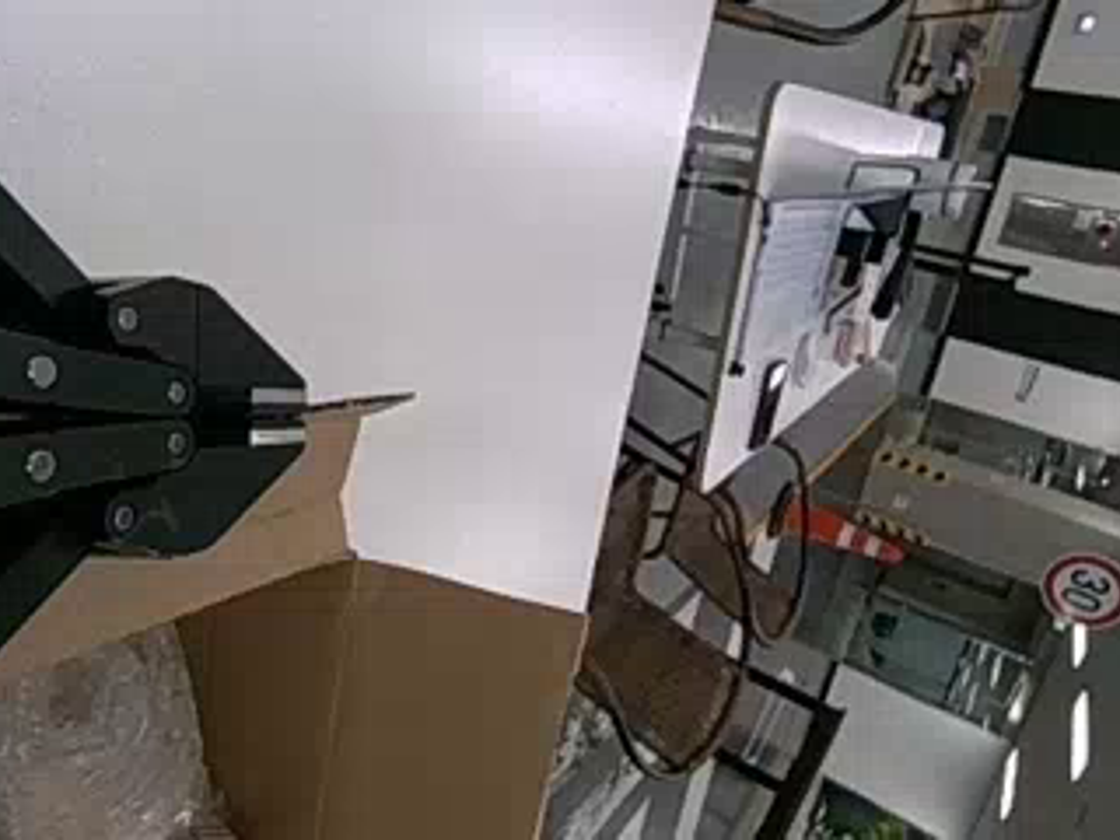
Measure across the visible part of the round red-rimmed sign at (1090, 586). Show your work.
Real size ~ 43.8 cm
Edge pixels: (1090, 554), (1090, 628)
Size in pixels = 628 - 554 = 74 px
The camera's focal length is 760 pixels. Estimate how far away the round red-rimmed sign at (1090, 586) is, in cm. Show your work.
Depth = focal length * real size / size in pixels = 760 * 43.8 / 74 = 449.8 cm
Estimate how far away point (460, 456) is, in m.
0.438
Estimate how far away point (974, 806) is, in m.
8.504
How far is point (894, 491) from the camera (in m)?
7.880
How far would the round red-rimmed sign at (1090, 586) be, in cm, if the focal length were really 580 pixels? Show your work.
Depth = focal length * real size / size in pixels = 580 * 43.8 / 74 = 343.3 cm
